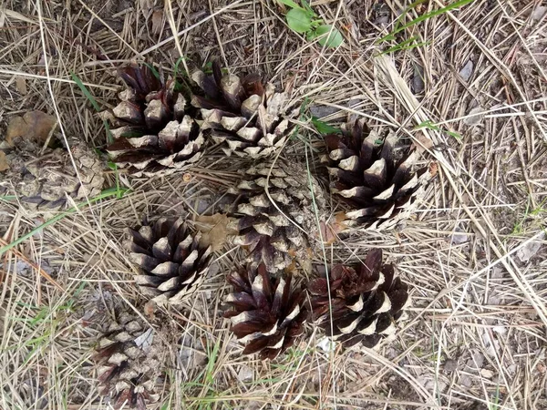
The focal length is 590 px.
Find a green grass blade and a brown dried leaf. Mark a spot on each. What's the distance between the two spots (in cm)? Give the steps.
Green grass blade: at (85, 91), depth ≈ 31.1 cm
Brown dried leaf: at (30, 127), depth ≈ 31.8 cm
Offset in the image plane ≈ 3.6 cm
Depth offset = 31.8 - 31.1 = 0.7 cm
Distance = √(offset in the image plane² + depth offset²) = √(3.6² + 0.7²) = 3.7 cm
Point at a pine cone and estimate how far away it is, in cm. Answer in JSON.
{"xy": [374, 176], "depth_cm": 29.7}
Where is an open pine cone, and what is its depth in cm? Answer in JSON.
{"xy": [152, 126], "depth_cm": 28.5}
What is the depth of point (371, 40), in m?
0.318
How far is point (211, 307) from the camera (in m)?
0.335
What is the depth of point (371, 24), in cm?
31.7
